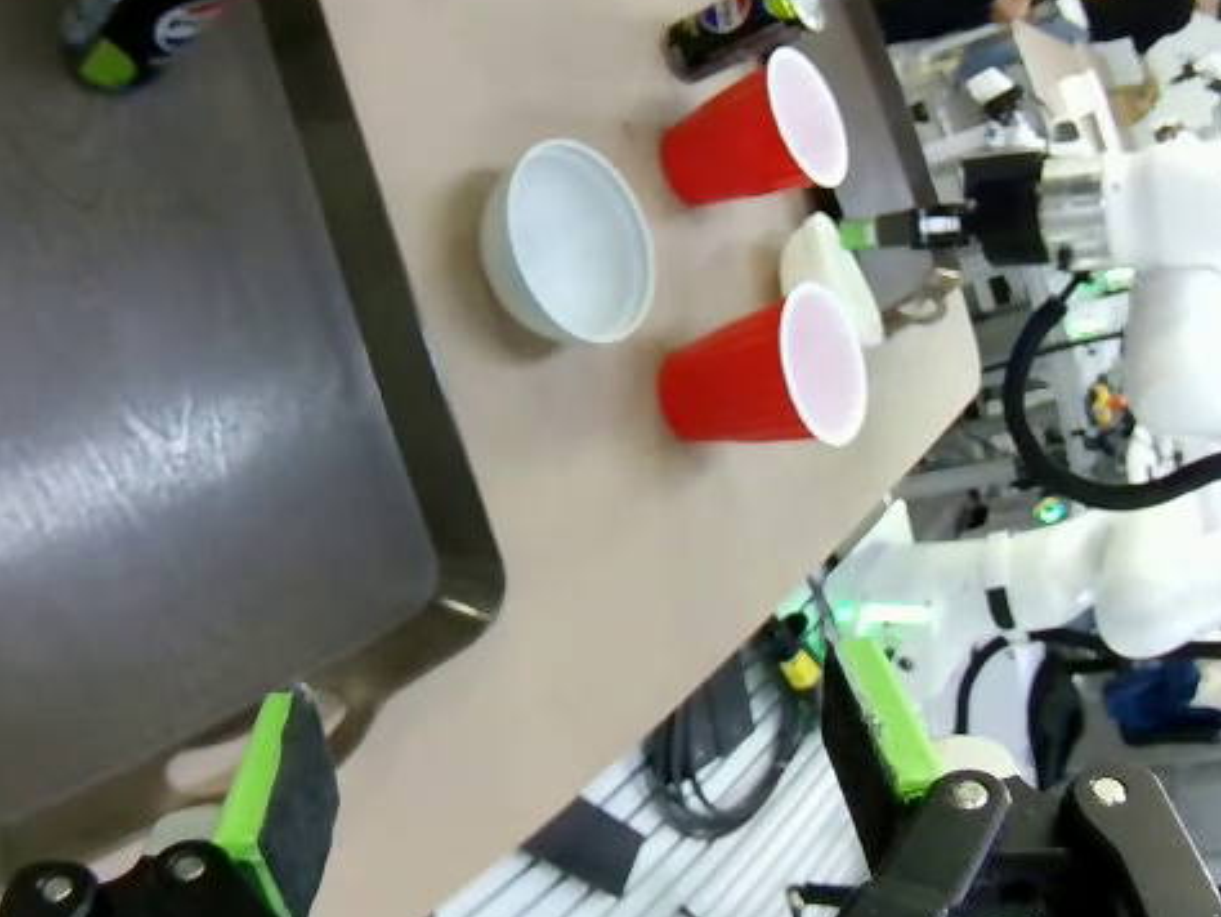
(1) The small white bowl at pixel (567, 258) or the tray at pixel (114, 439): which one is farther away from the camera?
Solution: The small white bowl
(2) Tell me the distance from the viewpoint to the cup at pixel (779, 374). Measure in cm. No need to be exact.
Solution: 51 cm
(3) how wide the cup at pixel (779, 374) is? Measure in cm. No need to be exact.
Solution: 8 cm
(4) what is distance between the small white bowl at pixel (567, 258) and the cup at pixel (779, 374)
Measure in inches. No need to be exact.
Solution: 6 in
